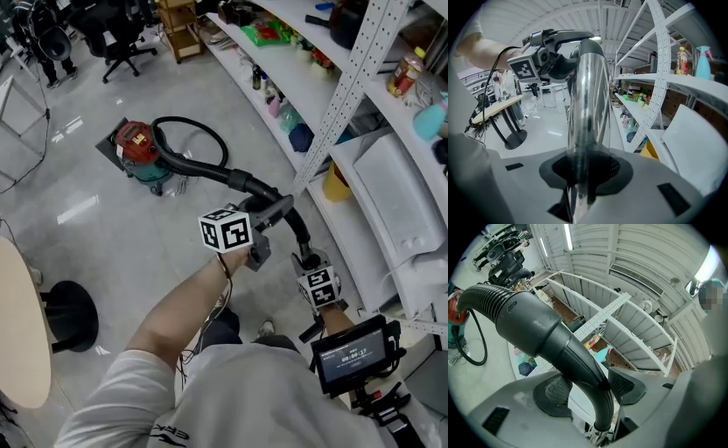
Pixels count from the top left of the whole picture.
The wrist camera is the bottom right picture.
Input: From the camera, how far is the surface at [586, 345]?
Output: approx. 0.613 m
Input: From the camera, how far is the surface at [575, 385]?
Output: approx. 0.464 m
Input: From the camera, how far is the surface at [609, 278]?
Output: approx. 1.296 m
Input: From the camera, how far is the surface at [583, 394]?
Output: approx. 0.440 m
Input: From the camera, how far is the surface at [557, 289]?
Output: approx. 1.234 m
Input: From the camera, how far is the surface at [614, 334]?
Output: approx. 0.860 m
